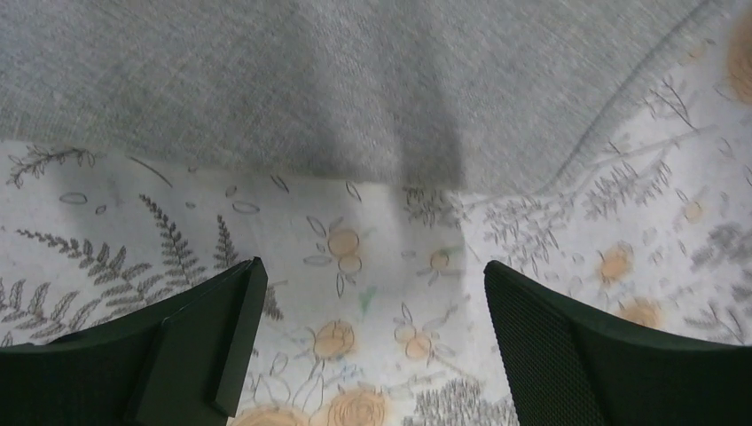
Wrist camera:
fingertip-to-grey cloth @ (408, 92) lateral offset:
Right: 0.014 meters.
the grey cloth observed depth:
0.150 meters.
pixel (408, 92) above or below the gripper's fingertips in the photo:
Above.
